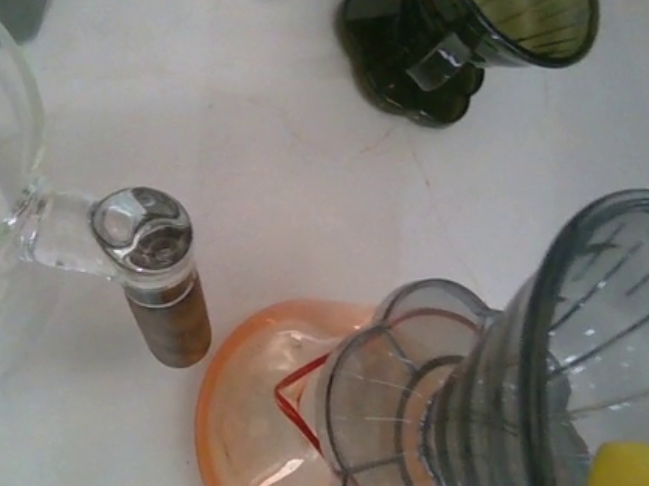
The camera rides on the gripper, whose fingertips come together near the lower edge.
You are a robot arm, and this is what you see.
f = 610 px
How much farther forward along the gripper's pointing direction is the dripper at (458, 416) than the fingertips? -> 0.038 m
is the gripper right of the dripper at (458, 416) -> no
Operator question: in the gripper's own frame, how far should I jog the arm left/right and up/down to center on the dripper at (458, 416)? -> right 0.040 m / down 0.021 m
